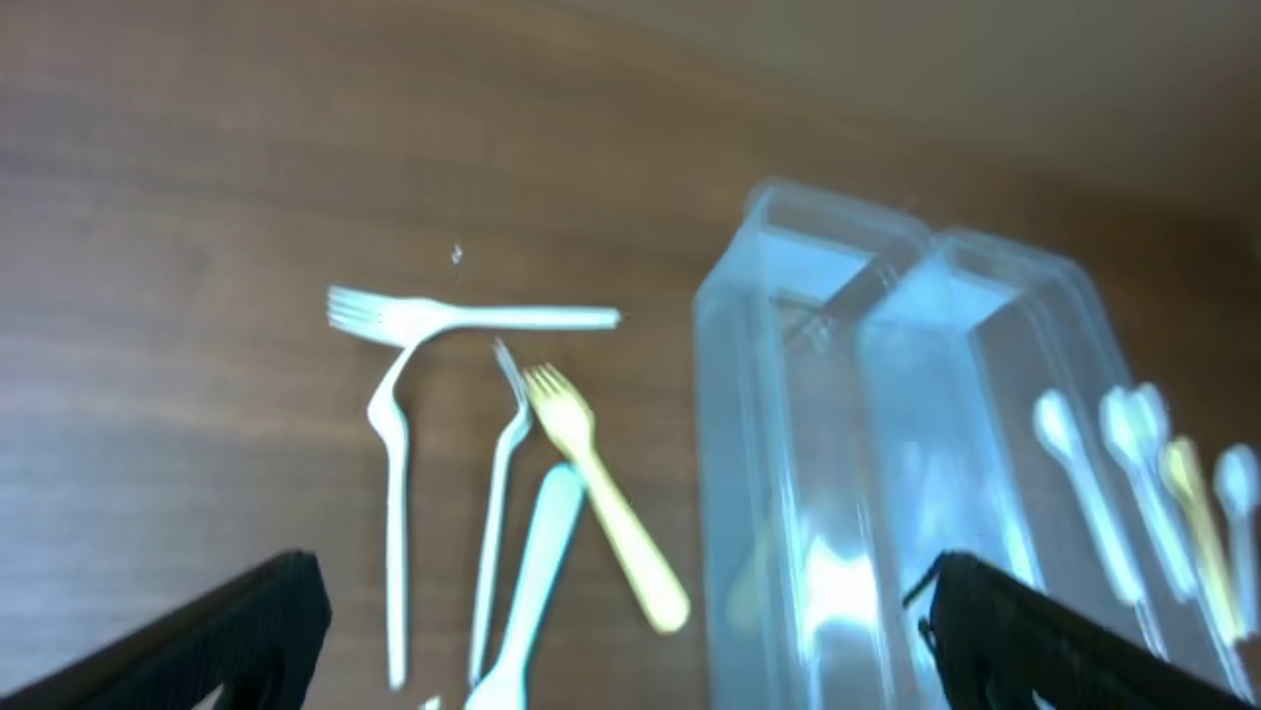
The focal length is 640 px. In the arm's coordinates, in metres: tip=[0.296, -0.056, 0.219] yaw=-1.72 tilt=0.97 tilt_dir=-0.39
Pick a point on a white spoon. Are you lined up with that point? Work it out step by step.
White spoon: at (509, 681)
Going straight down, the gripper lands at: (456, 649)
Offset right in the picture ≈ 0.025 m
Offset up in the picture ≈ -0.012 m
Picture right, in the arm's axes = (cos(yaw), sin(yaw)) = (cos(-1.72), sin(-1.72)) = (-0.149, -0.989)
Picture up, in the arm's axes = (-sin(yaw), cos(yaw)) = (0.989, -0.149)
Move = offset right * picture right + offset up * picture up = 0.025 * (-0.149, -0.989) + (-0.012) * (0.989, -0.149) = (-0.016, -0.023) m
Goal = tip + move = (0.296, -0.056) + (-0.016, -0.023) = (0.280, -0.079) m
Length of the move = sqrt((-0.016)^2 + (-0.023)^2) = 0.028 m
Lined up (within 0.02 m)? 0.028 >= 0.02, so no
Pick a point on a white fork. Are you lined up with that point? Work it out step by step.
White fork: at (397, 322)
Going straight down, the gripper lands at: (456, 649)
Offset right in the picture ≈ -0.054 m
Offset up in the picture ≈ 0.164 m
Picture right, in the arm's axes = (cos(yaw), sin(yaw)) = (cos(-1.72), sin(-1.72)) = (-0.149, -0.989)
Picture up, in the arm's axes = (-sin(yaw), cos(yaw)) = (0.989, -0.149)
Move = offset right * picture right + offset up * picture up = -0.054 * (-0.149, -0.989) + 0.164 * (0.989, -0.149) = (0.170, 0.029) m
Goal = tip + move = (0.296, -0.056) + (0.170, 0.029) = (0.466, -0.027) m
Length of the move = sqrt(0.170^2 + 0.029^2) = 0.172 m
Lined up (within 0.02 m)? 0.172 >= 0.02, so no
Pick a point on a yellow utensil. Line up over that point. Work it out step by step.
Yellow utensil: at (566, 417)
Going straight down, the gripper lands at: (456, 649)
Offset right in the picture ≈ 0.045 m
Offset up in the picture ≈ 0.121 m
Picture right, in the arm's axes = (cos(yaw), sin(yaw)) = (cos(-1.72), sin(-1.72)) = (-0.149, -0.989)
Picture up, in the arm's axes = (-sin(yaw), cos(yaw)) = (0.989, -0.149)
Move = offset right * picture right + offset up * picture up = 0.045 * (-0.149, -0.989) + 0.121 * (0.989, -0.149) = (0.113, -0.063) m
Goal = tip + move = (0.296, -0.056) + (0.113, -0.063) = (0.409, -0.119) m
Length of the move = sqrt(0.113^2 + (-0.063)^2) = 0.129 m
Already lined up (within 0.02 m)? 0.129 >= 0.02, so no
